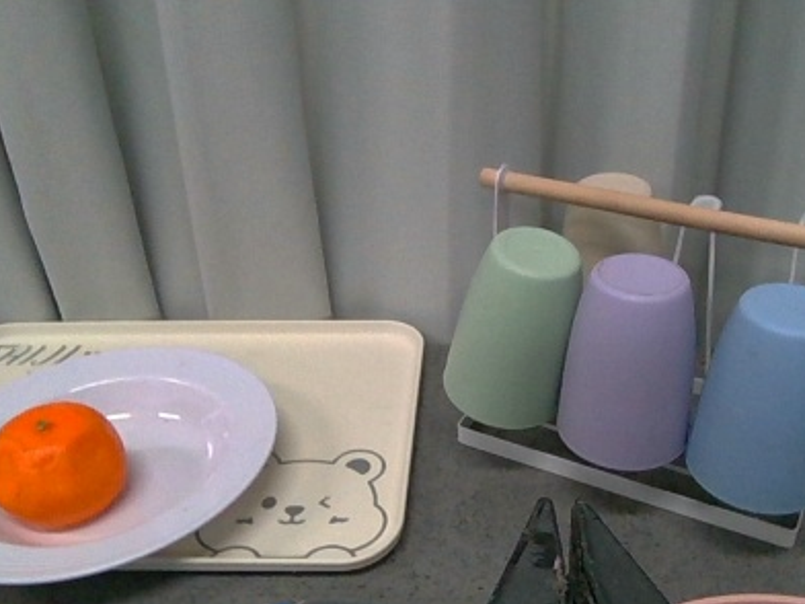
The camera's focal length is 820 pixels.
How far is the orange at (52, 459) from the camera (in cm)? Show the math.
Real size ≈ 7.5 cm
Edge pixels: (35, 407), (74, 526)
Size in pixels = √((74 - 35)² + (526 - 407)²) = 125 px
Distance from the camera = focal length × real size / size in pixels = 820 × 7.5 / 125 = 49.2 cm
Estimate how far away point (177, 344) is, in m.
0.684
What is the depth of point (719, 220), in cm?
47.2
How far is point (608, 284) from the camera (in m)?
0.426
